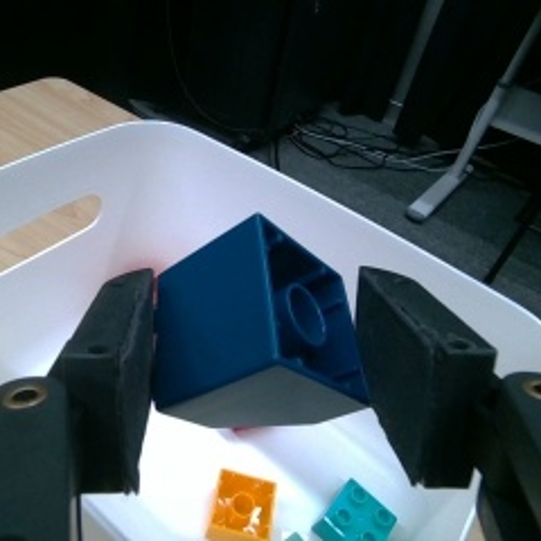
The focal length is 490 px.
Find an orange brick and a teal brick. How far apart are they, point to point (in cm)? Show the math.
Orange brick: pixel (242, 503), depth ~ 26.1 cm
Teal brick: pixel (352, 510), depth ~ 26.4 cm
Gap in the image plane ~ 6.0 cm
Depth gap = 26.4 - 26.1 = 0.3 cm
Distance = sqrt(gap in the image plane**2 + depth gap**2) = sqrt(6.0**2 + 0.3**2) = 6.0 cm
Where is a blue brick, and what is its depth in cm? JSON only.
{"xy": [251, 323], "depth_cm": 8.6}
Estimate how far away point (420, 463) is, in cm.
7.5
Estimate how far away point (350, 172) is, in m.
1.914
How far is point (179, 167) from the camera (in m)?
0.304
